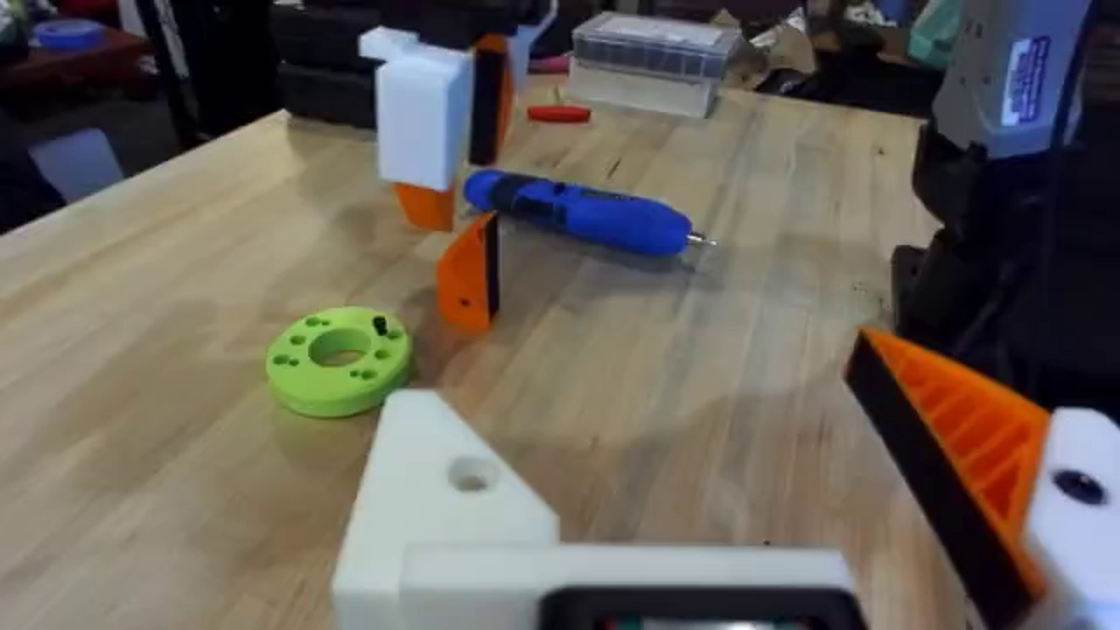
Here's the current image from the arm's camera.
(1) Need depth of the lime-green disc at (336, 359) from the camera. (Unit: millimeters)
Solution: Its depth is about 420 millimeters.
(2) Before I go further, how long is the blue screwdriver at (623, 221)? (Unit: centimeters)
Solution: Estimated 22.7 centimeters.
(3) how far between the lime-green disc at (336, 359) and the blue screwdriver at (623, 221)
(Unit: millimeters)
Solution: I'd say 247 millimeters.
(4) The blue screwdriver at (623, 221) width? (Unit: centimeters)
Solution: Approximately 4.3 centimeters.
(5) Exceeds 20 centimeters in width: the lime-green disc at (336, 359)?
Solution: no
